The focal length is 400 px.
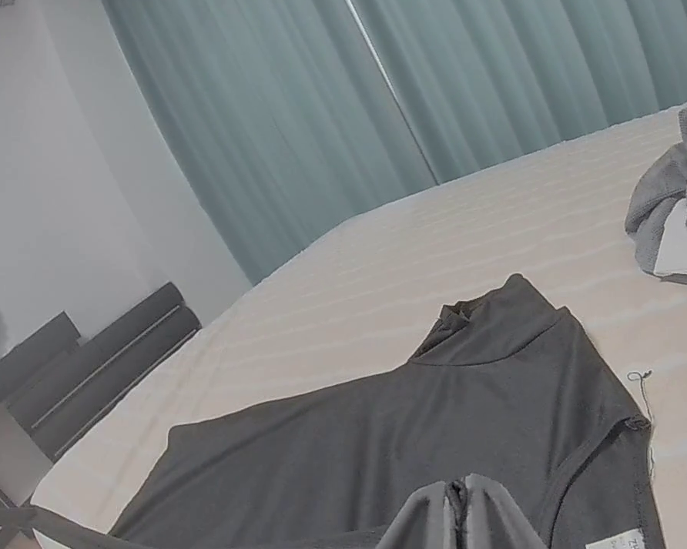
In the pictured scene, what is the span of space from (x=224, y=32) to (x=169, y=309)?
160.3 centimetres

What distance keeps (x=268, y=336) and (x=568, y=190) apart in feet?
2.148

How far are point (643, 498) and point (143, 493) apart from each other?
1.874 feet

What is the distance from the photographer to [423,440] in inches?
12.27

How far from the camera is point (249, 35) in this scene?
74.03 inches

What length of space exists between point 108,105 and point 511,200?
2630 mm

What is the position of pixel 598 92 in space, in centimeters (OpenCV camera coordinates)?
(89.8, -68.6, 118.5)

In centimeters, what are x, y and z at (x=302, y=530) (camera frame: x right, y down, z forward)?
(-4.2, 20.3, 29.3)

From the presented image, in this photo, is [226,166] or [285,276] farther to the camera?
[226,166]

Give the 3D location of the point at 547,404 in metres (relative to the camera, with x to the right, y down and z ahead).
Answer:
(0.149, 0.099, 0.263)

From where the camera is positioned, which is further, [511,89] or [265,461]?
[511,89]

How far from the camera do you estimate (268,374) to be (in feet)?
2.092

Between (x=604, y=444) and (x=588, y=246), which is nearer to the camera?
(x=604, y=444)

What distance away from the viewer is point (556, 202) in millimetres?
648

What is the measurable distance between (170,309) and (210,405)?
2.026 meters

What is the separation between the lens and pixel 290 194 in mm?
2275

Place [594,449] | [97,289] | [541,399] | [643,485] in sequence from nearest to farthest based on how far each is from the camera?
1. [643,485]
2. [594,449]
3. [541,399]
4. [97,289]

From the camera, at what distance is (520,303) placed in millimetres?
395

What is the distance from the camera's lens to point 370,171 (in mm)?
1906

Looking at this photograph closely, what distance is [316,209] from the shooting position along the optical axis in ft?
7.293

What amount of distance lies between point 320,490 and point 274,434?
13.6 centimetres

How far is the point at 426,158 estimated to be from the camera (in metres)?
1.705

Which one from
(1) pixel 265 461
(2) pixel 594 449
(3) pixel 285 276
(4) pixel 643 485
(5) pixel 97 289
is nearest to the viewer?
(4) pixel 643 485
